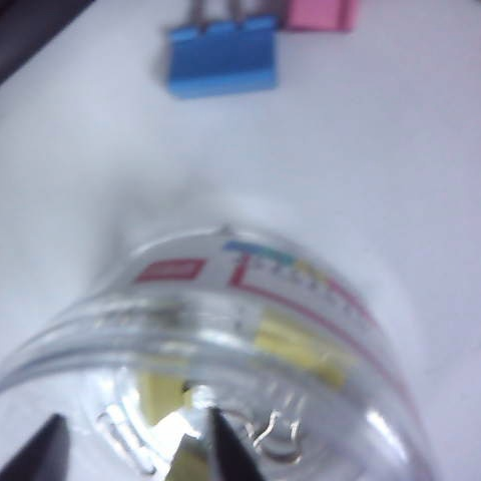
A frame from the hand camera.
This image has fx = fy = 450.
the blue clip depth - 10 centimeters.
